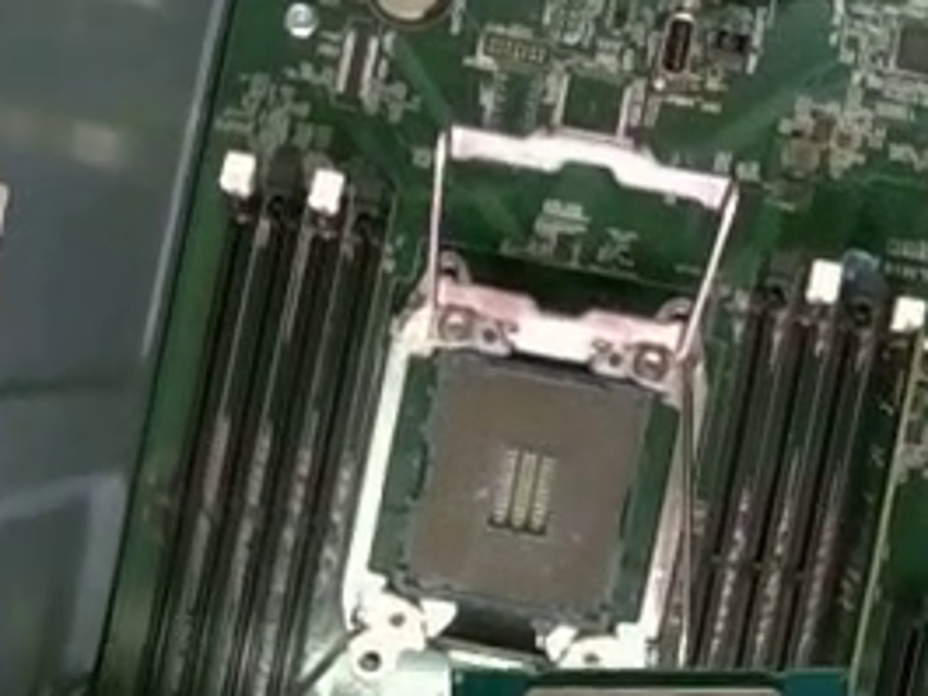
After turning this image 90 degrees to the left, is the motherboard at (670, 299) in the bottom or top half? top
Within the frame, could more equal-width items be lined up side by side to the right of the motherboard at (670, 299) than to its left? no
